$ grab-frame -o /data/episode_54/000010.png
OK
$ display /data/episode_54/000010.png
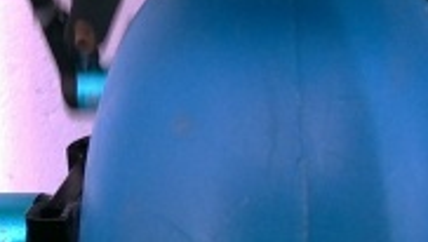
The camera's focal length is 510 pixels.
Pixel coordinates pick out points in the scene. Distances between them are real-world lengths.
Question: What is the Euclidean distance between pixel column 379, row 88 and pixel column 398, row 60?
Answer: 0.2 inches.

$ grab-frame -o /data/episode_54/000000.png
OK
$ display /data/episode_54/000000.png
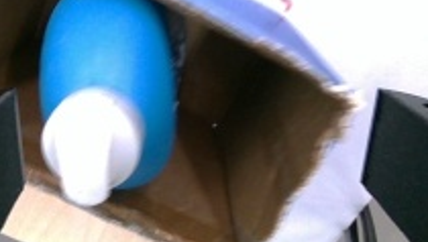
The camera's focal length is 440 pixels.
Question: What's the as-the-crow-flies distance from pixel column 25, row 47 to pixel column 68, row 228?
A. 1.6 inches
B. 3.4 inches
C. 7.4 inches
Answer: C

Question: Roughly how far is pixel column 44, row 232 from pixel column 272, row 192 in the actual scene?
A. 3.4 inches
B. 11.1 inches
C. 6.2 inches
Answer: B

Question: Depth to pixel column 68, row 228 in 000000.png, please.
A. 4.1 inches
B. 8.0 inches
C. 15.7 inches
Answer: C

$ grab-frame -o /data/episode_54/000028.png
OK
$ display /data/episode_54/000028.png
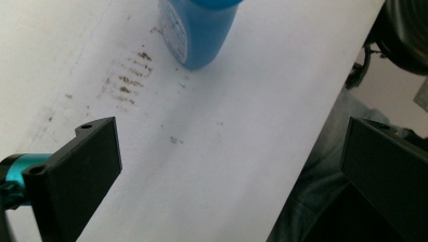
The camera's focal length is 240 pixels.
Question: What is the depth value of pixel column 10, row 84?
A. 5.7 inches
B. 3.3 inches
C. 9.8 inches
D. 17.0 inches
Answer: C

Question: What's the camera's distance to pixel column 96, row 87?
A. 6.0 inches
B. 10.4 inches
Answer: B

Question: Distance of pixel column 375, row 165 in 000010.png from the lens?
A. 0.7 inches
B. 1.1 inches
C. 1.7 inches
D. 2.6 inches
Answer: D

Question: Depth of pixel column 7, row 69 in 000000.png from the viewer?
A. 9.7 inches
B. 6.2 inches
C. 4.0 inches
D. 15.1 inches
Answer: A

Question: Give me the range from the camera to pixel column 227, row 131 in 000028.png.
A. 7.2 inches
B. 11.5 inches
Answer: B

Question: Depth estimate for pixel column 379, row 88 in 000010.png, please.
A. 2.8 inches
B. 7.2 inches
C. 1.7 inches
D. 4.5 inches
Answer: A

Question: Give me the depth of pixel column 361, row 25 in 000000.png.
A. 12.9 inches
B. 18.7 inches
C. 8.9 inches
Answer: A

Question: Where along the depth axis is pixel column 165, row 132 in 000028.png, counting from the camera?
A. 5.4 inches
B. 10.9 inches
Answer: B

